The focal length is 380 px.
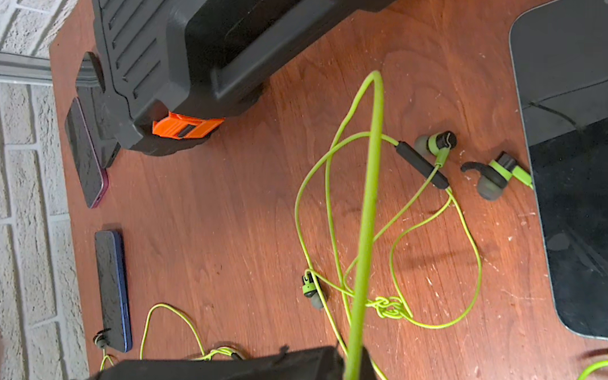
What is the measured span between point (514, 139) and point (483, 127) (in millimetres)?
17

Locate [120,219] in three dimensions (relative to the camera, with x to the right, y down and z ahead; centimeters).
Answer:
(-23.4, 3.3, 53.4)

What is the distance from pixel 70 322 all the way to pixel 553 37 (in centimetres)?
78.9

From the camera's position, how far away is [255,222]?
0.340 m

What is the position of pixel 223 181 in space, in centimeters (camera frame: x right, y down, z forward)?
(-7.2, -0.9, 36.8)

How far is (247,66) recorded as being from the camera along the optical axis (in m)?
0.252

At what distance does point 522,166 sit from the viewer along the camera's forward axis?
7.31 inches

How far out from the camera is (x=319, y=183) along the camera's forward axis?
11.14 inches

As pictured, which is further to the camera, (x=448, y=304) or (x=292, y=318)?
(x=292, y=318)

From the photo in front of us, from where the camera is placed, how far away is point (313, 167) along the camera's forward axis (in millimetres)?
286

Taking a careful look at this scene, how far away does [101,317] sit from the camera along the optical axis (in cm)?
60.9

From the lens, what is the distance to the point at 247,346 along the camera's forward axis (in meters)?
0.362

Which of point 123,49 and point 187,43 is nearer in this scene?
point 187,43

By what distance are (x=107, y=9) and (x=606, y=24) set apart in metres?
0.355

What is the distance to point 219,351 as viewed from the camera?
389mm

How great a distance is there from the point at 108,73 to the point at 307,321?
0.248 metres

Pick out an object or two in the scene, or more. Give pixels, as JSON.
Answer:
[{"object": "cord", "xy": [368, 201]}]
